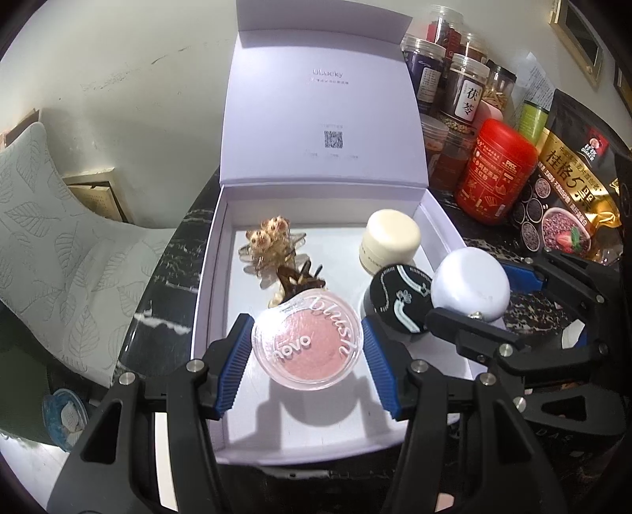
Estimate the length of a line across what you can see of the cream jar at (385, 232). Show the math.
True span ≈ 5.2 cm
Opposite edges: (377, 210), (396, 263)
Span in the image = √((396 − 377)² + (263 − 210)²) = 56 px
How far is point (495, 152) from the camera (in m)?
0.238
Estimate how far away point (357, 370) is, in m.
0.172
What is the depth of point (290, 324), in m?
0.118
